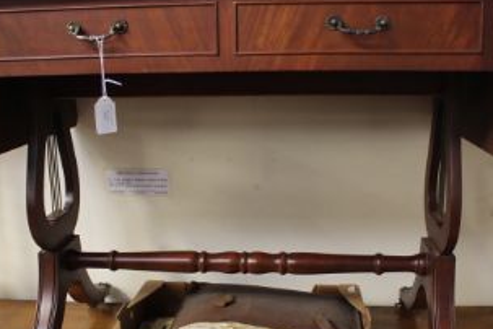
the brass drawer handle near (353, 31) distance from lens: 1239 millimetres
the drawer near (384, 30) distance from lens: 1248 millimetres
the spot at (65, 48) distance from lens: 1296 millimetres
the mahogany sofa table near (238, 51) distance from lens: 1265 millimetres
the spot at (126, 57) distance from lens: 1283 millimetres
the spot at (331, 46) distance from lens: 1253 millimetres
